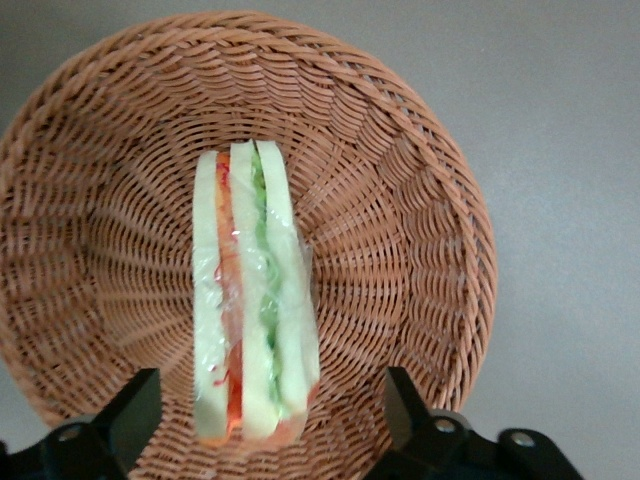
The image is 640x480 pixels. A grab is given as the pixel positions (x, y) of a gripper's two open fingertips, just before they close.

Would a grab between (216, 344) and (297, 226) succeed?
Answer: No

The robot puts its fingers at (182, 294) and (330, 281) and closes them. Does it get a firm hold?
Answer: Yes

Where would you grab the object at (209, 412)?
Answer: [[190, 320], [326, 313]]

